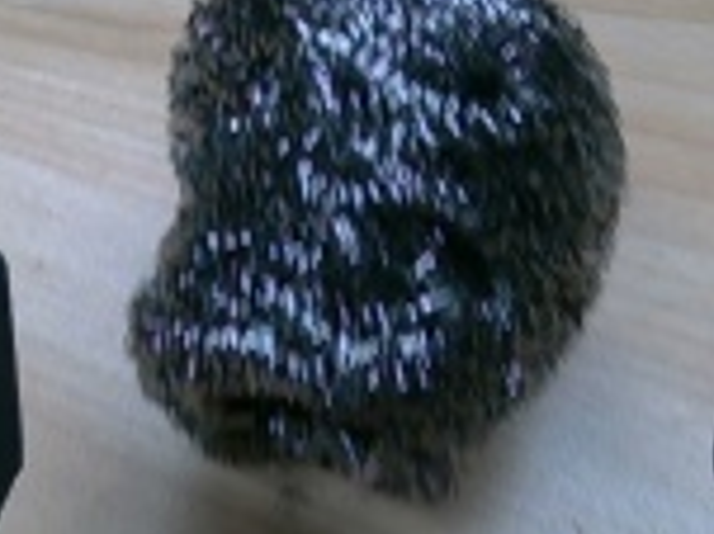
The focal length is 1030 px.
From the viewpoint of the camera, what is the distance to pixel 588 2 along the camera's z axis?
0.186 metres

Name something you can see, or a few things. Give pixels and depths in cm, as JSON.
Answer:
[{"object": "dark steel-wool scouring ball", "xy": [375, 200], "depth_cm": 10.3}]

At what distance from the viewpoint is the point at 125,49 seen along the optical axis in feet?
0.579

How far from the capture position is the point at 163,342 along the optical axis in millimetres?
106

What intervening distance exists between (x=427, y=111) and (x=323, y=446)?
1.44 inches

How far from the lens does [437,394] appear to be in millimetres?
104

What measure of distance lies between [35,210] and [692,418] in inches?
3.99

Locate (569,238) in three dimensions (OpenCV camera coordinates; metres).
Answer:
(0.022, -0.003, 0.111)

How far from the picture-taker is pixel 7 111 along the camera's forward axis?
168mm

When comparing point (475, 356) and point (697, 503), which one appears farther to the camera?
point (697, 503)

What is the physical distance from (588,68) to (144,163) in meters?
0.077

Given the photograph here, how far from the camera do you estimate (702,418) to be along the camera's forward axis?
0.471 feet

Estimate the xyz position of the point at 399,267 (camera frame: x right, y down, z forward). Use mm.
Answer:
(4, 0, 103)

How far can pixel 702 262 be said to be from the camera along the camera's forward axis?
6.19 inches

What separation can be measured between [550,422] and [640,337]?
0.020 metres

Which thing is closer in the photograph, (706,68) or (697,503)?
(697,503)

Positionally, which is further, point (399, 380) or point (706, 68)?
point (706, 68)

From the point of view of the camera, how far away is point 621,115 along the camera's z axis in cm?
17.2
